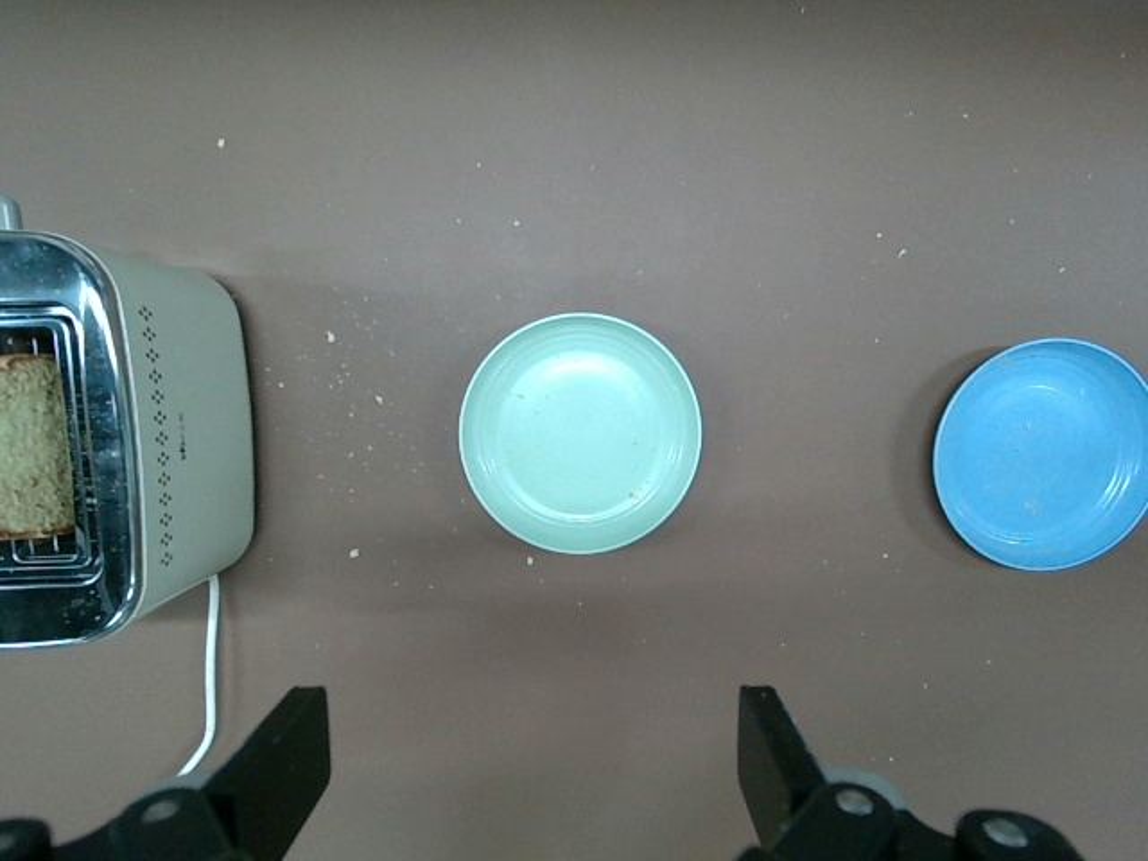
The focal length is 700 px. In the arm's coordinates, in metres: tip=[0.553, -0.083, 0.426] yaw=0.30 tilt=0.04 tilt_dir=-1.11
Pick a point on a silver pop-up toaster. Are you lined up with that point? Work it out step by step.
Silver pop-up toaster: pixel (140, 336)
Going straight down, the gripper lands at: (564, 447)
Offset right in the image ~ -0.256 m
Offset up in the image ~ 0.097 m
Image right, in the arm's axes = (cos(yaw), sin(yaw)) = (cos(0.30), sin(0.30)) = (0.955, 0.296)
Image up, in the arm's axes = (-sin(yaw), cos(yaw)) = (-0.296, 0.955)
Move = offset right * image right + offset up * image up = -0.256 * (0.955, 0.296) + 0.097 * (-0.296, 0.955) = (-0.273, 0.017) m
Target = tip + move = (0.553, -0.083) + (-0.273, 0.017) = (0.280, -0.066) m
Distance to move = sqrt((-0.273)**2 + 0.017**2) = 0.274 m
Lined up (within 0.02 m)? 0.274 >= 0.02, so no
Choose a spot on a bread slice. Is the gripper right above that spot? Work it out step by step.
Bread slice: pixel (38, 497)
Going straight down, the gripper lands at: (564, 447)
Offset right in the image ~ -0.304 m
Offset up in the image ~ 0.004 m
Image right, in the arm's axes = (cos(yaw), sin(yaw)) = (cos(0.30), sin(0.30)) = (0.955, 0.296)
Image up, in the arm's axes = (-sin(yaw), cos(yaw)) = (-0.296, 0.955)
Move = offset right * image right + offset up * image up = -0.304 * (0.955, 0.296) + 0.004 * (-0.296, 0.955) = (-0.292, -0.086) m
Target = tip + move = (0.553, -0.083) + (-0.292, -0.086) = (0.261, -0.169) m
Distance to move = sqrt((-0.292)**2 + (-0.086)**2) = 0.304 m
Lined up (within 0.02 m)? 0.304 >= 0.02, so no
